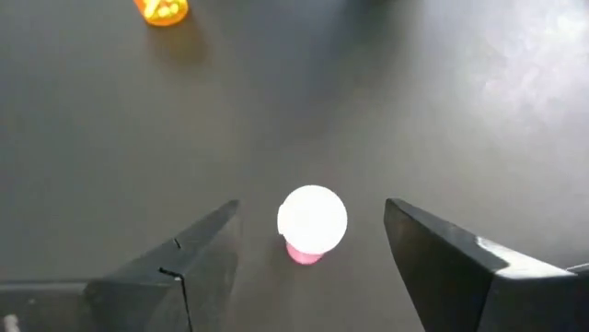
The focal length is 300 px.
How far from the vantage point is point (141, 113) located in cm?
21.7

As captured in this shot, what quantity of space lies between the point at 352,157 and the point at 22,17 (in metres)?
0.31

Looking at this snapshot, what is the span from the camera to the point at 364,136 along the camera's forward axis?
0.21 metres

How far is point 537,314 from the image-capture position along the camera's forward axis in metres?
0.05

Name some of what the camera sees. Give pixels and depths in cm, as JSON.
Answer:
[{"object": "white cap", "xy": [313, 221], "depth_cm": 11.7}]

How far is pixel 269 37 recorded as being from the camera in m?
0.25

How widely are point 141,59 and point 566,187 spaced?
1.053 ft

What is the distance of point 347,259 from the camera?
174 mm

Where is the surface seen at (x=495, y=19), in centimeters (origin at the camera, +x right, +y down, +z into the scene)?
(18.0, -12.8, 26.4)

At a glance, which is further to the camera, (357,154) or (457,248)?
(357,154)

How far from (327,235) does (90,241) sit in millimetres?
149

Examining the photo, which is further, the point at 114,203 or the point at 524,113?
the point at 524,113

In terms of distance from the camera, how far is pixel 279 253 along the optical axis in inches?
6.91

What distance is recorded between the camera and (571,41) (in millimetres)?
252

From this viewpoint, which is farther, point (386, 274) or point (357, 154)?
point (357, 154)

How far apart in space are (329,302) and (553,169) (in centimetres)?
17.6

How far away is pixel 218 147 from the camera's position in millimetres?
206

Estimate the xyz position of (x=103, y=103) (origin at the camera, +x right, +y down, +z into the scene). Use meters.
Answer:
(-0.141, -0.045, 0.221)
